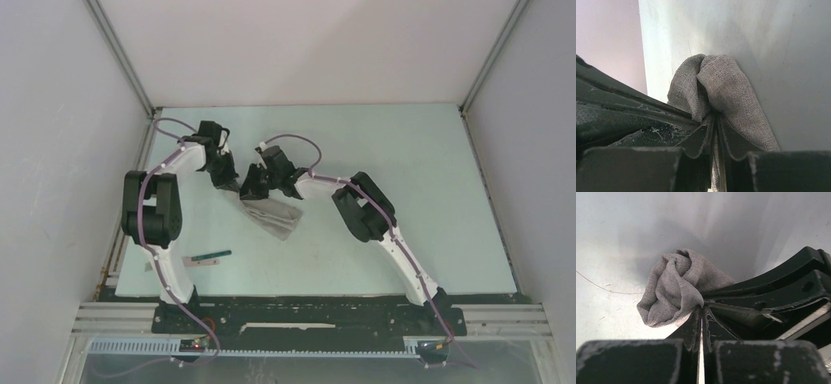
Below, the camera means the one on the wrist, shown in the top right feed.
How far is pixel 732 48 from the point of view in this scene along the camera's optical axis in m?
0.123

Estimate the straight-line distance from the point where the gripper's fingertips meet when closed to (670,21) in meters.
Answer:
0.138

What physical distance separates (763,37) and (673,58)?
0.159 metres

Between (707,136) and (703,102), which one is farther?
(703,102)

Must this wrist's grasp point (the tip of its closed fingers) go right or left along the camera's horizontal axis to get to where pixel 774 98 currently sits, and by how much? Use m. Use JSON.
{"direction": "right", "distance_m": 0.031}

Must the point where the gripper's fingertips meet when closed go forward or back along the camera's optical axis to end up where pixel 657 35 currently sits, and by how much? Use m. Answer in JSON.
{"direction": "forward", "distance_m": 0.131}

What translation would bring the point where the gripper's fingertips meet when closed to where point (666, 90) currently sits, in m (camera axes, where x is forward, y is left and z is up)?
(0.153, 0.074, 0.027)

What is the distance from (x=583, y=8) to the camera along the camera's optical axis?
0.373m

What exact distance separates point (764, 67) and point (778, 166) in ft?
0.261

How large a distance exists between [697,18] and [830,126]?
0.134 metres

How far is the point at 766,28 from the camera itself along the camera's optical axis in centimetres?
9.2

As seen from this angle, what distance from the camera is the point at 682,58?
0.209m

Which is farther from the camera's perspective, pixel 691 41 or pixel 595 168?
pixel 691 41

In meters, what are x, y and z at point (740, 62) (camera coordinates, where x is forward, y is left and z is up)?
(0.118, -0.026, 0.023)

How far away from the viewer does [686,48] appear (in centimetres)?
19.3

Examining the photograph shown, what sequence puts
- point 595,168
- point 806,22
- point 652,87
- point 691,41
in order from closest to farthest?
point 595,168 → point 806,22 → point 691,41 → point 652,87

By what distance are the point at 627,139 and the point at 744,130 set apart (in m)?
0.072

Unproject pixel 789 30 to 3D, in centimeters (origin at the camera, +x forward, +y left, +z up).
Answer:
(8.1, -4.2, 3.2)

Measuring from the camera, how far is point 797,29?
0.077m

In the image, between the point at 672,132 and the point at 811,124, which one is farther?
the point at 672,132

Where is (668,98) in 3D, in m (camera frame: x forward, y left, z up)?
(0.145, 0.029, -0.002)

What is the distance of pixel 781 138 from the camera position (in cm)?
10.1

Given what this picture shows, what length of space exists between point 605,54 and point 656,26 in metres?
0.247

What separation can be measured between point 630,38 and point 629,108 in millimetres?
414

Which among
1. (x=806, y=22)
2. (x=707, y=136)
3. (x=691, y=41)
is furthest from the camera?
(x=691, y=41)

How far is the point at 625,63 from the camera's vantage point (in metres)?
0.488

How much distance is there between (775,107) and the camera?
0.328 ft
